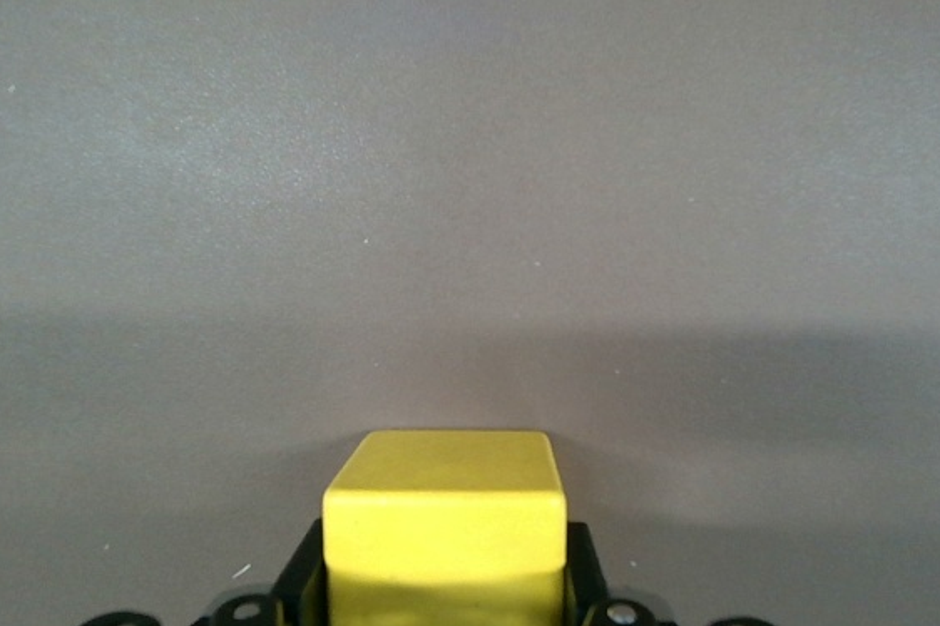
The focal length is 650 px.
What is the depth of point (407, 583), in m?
0.135
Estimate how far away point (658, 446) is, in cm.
18.0
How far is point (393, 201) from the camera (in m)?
0.175
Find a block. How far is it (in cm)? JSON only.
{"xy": [444, 521], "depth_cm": 13.5}
